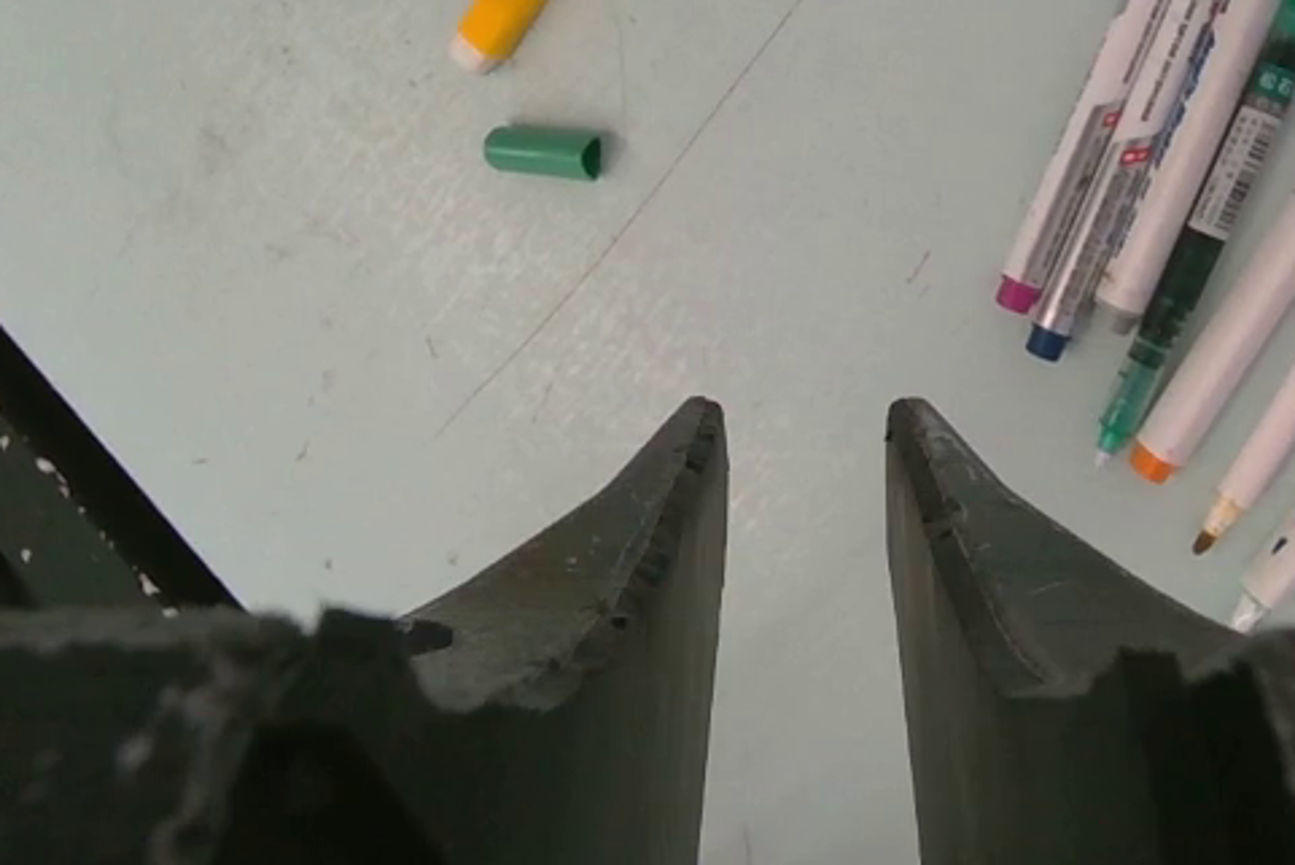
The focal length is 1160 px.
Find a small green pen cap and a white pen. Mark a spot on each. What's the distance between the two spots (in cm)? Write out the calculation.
Small green pen cap: pixel (555, 152), depth ≈ 30.8 cm
White pen: pixel (1180, 41), depth ≈ 26.1 cm
Offset in the image plane ≈ 15.2 cm
Depth offset = 30.8 - 26.1 = 4.7 cm
Straight-line distance = √(offset in the image plane² + depth offset²) = √(15.2² + 4.7²) = 15.9 cm
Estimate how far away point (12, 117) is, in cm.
37.0
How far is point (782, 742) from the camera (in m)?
0.320
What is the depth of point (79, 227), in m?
0.367
